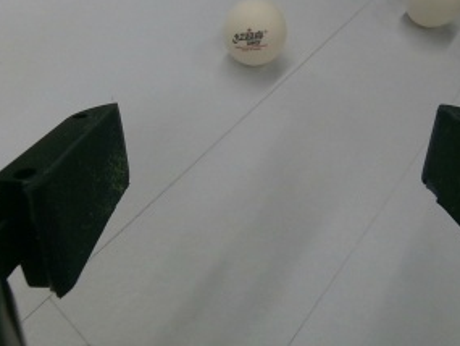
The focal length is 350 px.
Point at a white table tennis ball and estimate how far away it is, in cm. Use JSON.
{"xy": [254, 23], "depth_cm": 20.1}
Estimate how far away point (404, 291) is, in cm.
15.8
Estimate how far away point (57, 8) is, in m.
0.248
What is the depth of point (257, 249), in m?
0.165
